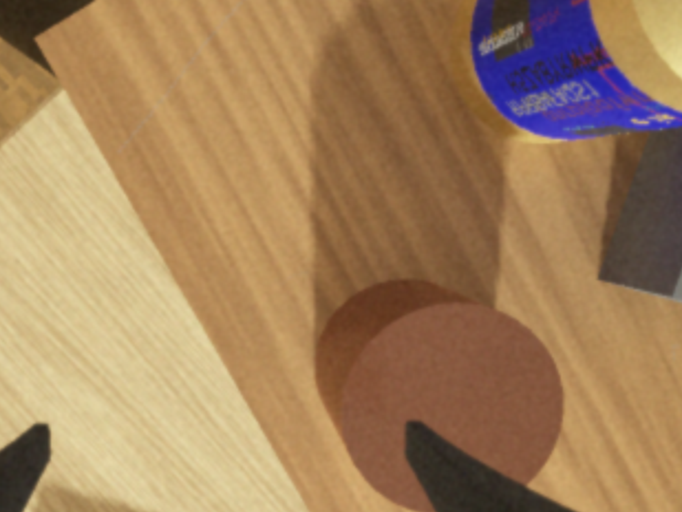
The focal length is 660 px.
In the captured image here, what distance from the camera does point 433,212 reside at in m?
0.204

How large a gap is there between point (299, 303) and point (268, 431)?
41mm

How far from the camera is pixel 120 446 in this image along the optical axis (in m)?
0.193

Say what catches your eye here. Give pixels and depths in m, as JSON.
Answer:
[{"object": "cylinder", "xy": [435, 380], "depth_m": 0.165}]

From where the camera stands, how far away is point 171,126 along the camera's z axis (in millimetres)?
186

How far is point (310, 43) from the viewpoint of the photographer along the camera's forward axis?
19.2 centimetres

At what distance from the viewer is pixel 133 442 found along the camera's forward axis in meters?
0.194

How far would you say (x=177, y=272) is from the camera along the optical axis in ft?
0.626

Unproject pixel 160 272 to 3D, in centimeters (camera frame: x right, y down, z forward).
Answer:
(-5.4, 0.5, 19.0)

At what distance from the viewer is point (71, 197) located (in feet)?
0.599

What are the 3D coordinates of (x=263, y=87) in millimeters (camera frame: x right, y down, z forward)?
(-23, -49, 190)

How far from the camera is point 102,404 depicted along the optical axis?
191mm
